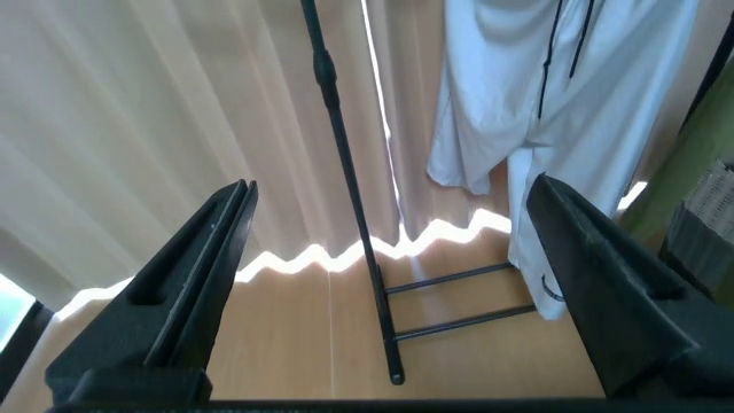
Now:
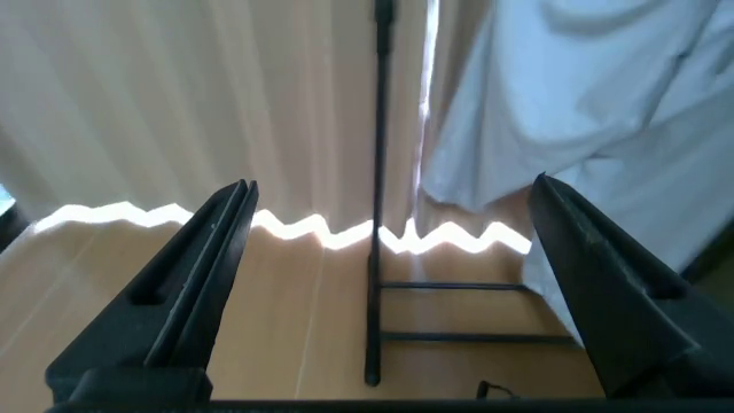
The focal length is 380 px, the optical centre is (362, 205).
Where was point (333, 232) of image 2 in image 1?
[333, 256]
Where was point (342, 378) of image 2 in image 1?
[369, 382]
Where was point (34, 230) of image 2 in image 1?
[59, 319]
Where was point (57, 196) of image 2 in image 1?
[70, 282]
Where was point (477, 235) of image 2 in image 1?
[465, 226]
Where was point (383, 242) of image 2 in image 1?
[381, 252]
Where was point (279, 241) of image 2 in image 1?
[286, 277]
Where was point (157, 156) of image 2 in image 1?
[158, 225]
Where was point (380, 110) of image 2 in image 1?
[341, 149]
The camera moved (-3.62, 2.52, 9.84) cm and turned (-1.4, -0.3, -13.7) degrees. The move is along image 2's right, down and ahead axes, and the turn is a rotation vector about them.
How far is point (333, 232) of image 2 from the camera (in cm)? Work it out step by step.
In image 1: (333, 256)
Lens distortion: small
Corrected for the turn = (333, 256) rotated by (1.4, 0.3, 13.7) degrees = (325, 239)
Shift in x = 325 - 333 = -8 px, too small to triangulate
Estimated depth ≈ 129.3 cm
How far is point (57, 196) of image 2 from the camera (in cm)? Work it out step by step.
In image 1: (70, 282)
Lens distortion: small
Corrected for the turn = (70, 282) rotated by (1.4, 0.3, 13.7) degrees = (65, 202)
Shift in x = 65 - 57 = 8 px, too small to triangulate
Estimated depth ≈ 133.4 cm
